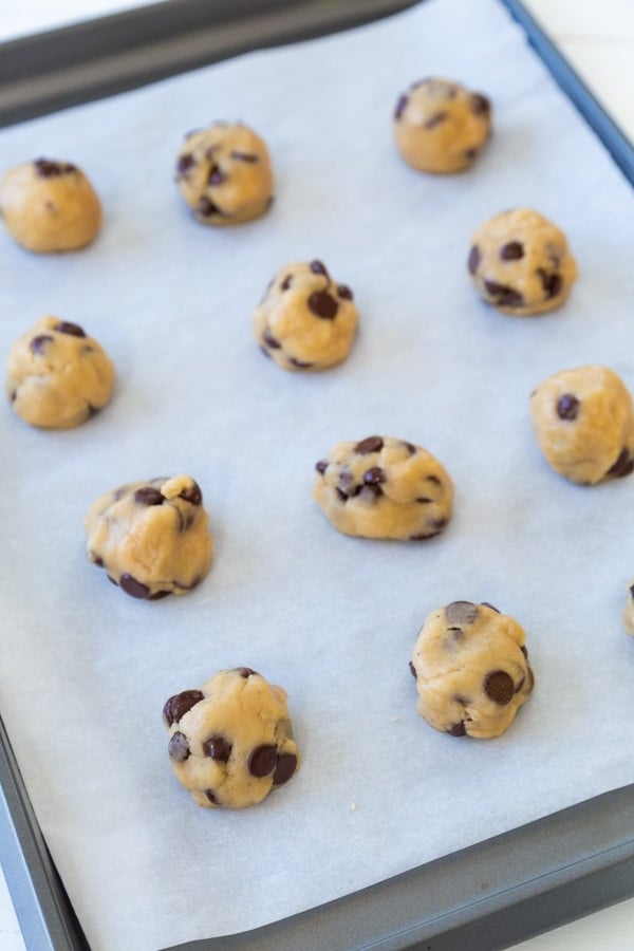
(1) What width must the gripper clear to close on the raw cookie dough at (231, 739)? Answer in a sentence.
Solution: The raw cookie dough at (231, 739) is roughly 4.1 centimeters across.
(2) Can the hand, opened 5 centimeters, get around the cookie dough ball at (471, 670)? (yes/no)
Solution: Yes
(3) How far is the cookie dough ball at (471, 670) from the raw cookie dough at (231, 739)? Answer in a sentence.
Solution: The segment joining the cookie dough ball at (471, 670) and the raw cookie dough at (231, 739) has a length of 7.4 centimeters.
